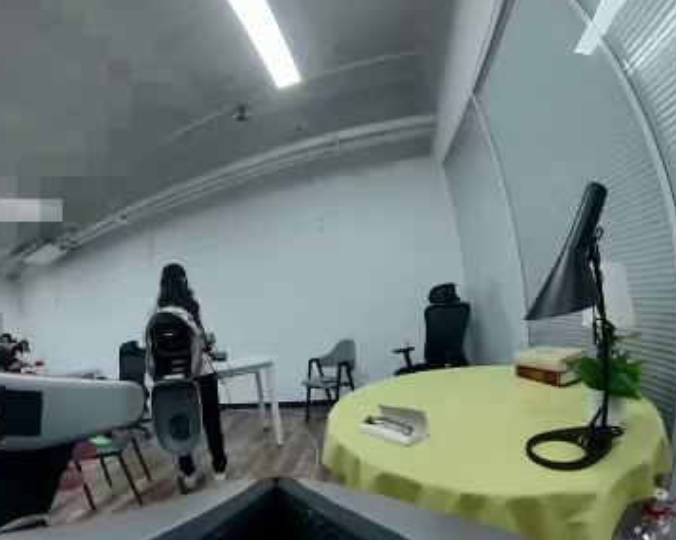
Q1. Pick the nearer of the surface at column 230, row 266 and the surface at column 190, row 531.
A1. The surface at column 190, row 531.

Q2. What is the Euclidean distance between the surface at column 230, row 266 and the surface at column 27, row 247? Use cm. A rough figure will do.
A2. 361 centimeters.

Q3. Can you tell me whether the surface at column 48, row 402 or the surface at column 489, row 203 is closer to the camera?
A3. The surface at column 48, row 402.

Q4. I need to know which is nearer the camera, the surface at column 250, row 215 or the surface at column 180, row 131.
A4. The surface at column 180, row 131.

Q5. Compute the depth of the surface at column 27, row 247 in camera coordinates. Use cm. A rough figure will do.
A5. 302 centimeters.

